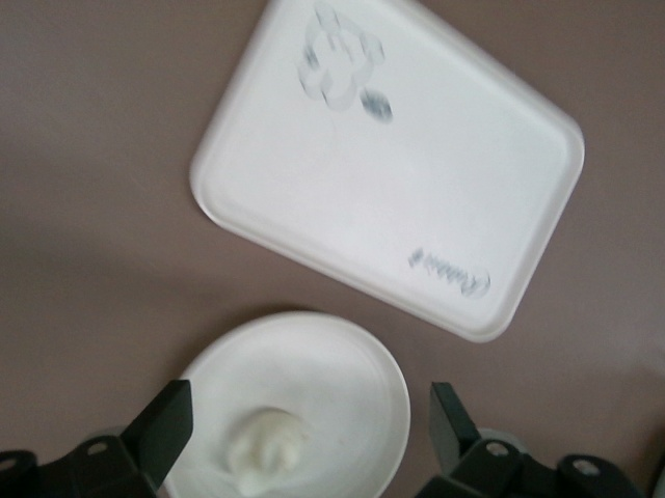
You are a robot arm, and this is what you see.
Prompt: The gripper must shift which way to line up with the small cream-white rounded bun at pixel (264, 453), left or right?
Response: left

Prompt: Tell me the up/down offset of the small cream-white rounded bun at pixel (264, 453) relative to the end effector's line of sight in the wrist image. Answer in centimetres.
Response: down 11.0

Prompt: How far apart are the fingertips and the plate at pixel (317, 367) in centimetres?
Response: 17.0

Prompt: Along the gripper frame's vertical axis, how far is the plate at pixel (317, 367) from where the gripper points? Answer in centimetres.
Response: down 4.6

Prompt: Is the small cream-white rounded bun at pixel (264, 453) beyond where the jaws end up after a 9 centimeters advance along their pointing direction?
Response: Yes.

